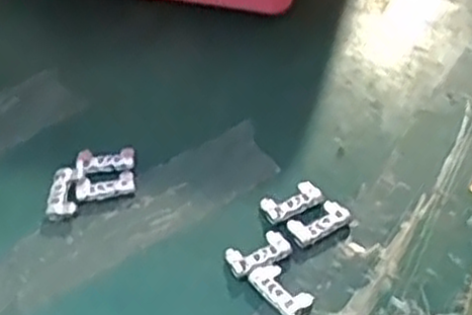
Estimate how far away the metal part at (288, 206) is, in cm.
39.8
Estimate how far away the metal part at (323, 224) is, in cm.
38.9
